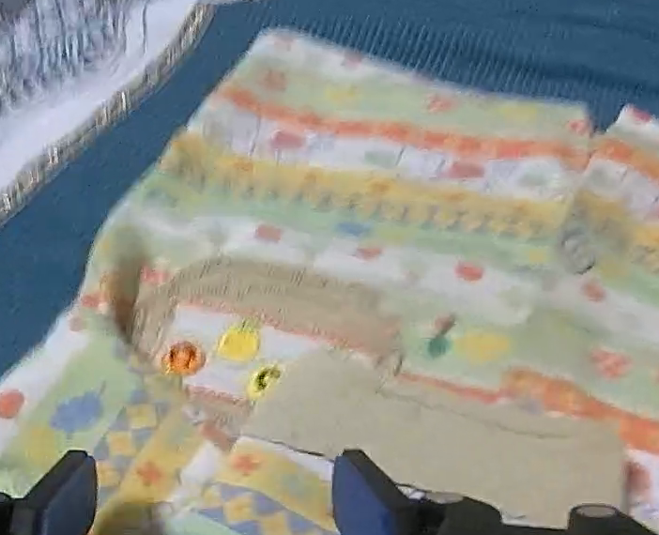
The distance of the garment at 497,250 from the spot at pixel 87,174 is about 6.5 inches.
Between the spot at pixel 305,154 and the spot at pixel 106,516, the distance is 6.7 inches.
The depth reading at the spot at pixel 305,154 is 11.2 inches.
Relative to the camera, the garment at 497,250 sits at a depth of 9.6 inches.
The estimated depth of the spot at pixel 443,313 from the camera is 8.8 inches.
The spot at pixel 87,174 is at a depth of 10.9 inches.
